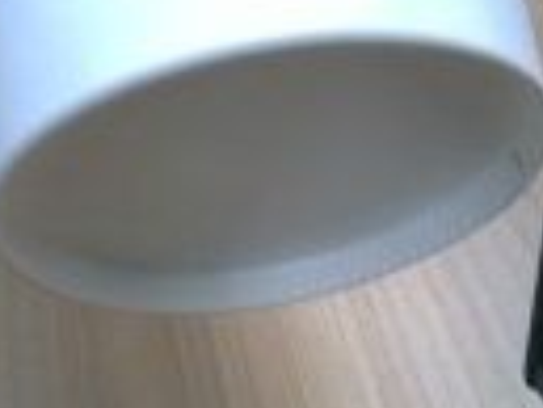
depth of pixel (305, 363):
22.4 cm
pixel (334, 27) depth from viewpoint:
8.0 cm
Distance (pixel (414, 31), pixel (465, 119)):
1.7 cm
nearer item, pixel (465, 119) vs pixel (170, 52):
pixel (170, 52)
